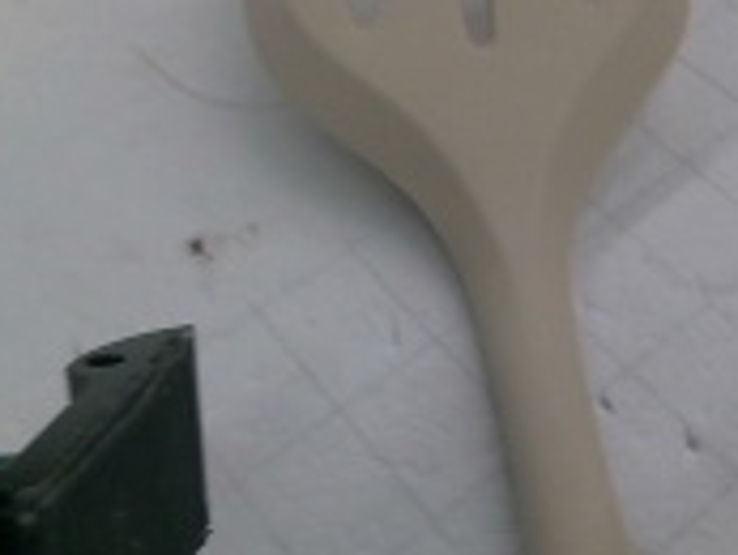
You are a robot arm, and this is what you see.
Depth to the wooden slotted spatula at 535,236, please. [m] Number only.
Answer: 0.150
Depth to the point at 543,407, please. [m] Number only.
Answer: 0.140
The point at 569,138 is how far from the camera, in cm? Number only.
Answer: 15.5
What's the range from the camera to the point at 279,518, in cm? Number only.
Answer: 13.6
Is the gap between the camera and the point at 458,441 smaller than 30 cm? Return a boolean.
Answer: True
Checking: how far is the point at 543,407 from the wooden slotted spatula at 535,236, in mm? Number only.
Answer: 28
